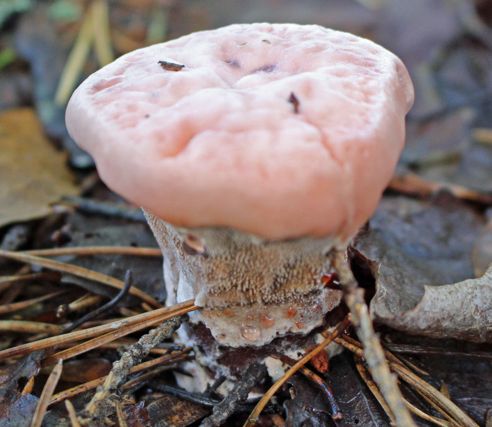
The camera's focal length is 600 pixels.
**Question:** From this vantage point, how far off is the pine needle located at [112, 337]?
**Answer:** Around 0.096m.

